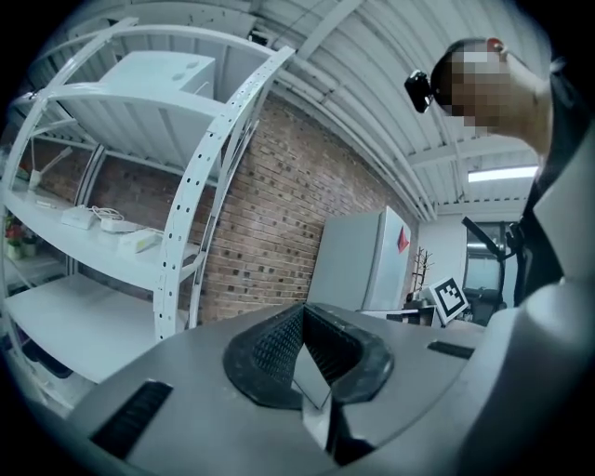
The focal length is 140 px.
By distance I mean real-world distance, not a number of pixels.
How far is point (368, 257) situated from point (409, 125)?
184.0 centimetres

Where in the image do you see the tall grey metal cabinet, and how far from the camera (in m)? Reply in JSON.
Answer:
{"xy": [358, 265], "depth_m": 0.805}

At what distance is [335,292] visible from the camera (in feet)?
2.92

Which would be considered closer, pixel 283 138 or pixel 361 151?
pixel 283 138

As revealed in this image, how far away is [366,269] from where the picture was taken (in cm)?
75.3

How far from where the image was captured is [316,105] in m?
1.03

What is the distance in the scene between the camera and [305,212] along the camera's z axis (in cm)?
118.9

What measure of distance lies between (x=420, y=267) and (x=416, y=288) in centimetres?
48.0

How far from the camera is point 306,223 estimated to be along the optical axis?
47.10 inches

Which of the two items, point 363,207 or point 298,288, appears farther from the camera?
point 363,207

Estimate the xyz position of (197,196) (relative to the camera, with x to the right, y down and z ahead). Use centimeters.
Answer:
(-21.1, -8.0, 24.7)

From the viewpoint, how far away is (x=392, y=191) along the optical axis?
6.878 feet

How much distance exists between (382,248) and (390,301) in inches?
17.33

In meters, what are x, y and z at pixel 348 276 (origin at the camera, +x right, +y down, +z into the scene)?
(0.309, 0.265, 0.846)

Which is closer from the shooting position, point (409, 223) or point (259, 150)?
point (259, 150)

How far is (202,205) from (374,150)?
1856 mm

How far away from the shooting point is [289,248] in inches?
43.90

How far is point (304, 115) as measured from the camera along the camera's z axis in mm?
1179

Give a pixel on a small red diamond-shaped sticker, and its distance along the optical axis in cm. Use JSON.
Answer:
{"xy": [401, 244], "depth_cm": 82.5}
